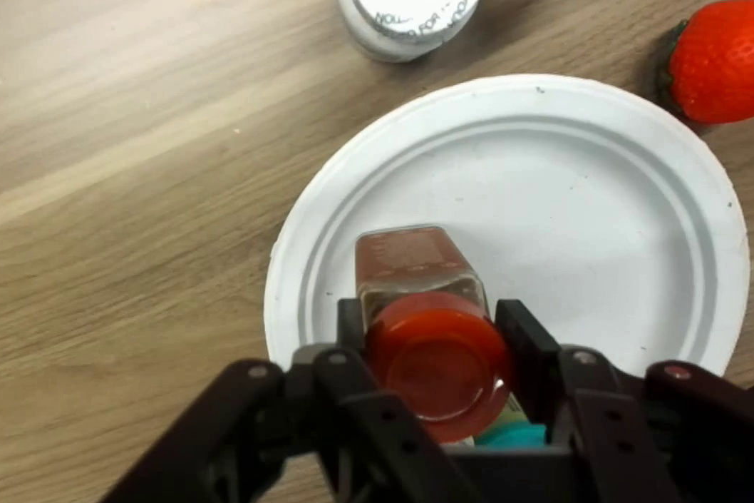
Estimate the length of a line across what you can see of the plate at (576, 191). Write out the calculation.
Real size: about 19.7 cm
Opposite edges: (287, 218), (745, 229)
Size in the image = sqrt((745 - 287)^2 + (229 - 218)^2) = 458 px
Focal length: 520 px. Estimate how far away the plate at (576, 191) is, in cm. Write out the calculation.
Distance = focal length * real size / size in the image = 520 * 19.7 / 458 = 22.4 cm
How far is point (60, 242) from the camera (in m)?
0.255
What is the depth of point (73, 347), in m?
0.272
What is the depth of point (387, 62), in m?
0.226
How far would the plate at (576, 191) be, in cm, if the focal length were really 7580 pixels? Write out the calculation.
Distance = focal length * real size / size in the image = 7580 * 19.7 / 458 = 326.0 cm
